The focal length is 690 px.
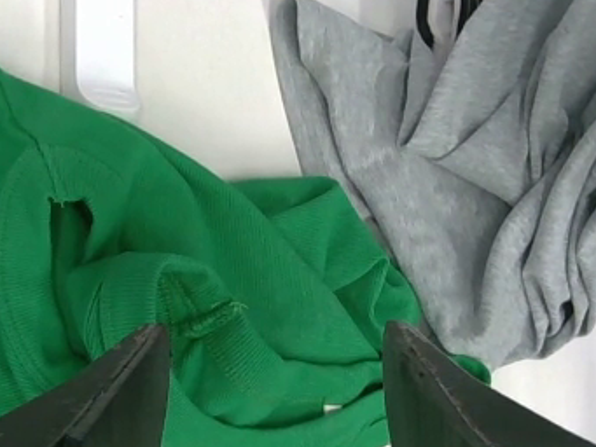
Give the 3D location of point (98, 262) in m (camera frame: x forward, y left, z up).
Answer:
(0.274, 0.081, -0.016)

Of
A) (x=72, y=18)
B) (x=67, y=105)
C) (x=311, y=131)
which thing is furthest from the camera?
(x=311, y=131)

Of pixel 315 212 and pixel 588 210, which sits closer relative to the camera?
pixel 315 212

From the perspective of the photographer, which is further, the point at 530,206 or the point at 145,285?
the point at 530,206

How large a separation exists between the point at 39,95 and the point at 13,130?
2.2cm

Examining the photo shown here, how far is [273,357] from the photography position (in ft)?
0.983

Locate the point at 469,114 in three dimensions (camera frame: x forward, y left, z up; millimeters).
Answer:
(414, -102, 65)

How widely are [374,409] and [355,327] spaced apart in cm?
5.1

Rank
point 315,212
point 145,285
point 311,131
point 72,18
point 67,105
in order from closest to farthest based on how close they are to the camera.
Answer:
point 145,285 < point 67,105 < point 72,18 < point 315,212 < point 311,131

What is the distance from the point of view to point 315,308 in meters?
0.345

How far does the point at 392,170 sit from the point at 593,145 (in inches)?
4.37

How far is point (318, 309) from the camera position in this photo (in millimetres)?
347

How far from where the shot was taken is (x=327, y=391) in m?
0.354

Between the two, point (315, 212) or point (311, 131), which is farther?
point (311, 131)

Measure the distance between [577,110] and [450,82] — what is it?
0.078 meters

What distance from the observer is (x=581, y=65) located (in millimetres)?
390

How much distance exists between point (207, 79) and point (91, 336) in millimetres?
165

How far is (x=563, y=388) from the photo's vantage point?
0.532m

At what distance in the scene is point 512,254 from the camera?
413mm

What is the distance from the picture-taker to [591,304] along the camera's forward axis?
443 mm

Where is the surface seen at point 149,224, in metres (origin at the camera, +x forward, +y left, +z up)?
(0.297, 0.065, 0.000)

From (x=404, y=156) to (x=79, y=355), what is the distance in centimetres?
22.9

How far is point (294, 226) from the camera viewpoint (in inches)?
13.90
